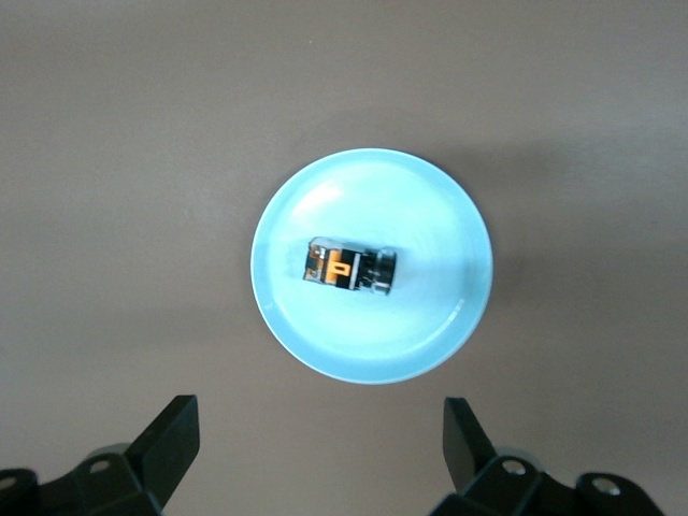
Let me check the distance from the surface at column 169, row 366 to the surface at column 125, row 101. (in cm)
22.4
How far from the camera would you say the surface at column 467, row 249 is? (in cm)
31.9
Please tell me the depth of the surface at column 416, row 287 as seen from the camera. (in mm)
332
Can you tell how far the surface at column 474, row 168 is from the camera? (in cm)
31.7
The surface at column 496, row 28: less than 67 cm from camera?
Yes
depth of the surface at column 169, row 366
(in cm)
36.8
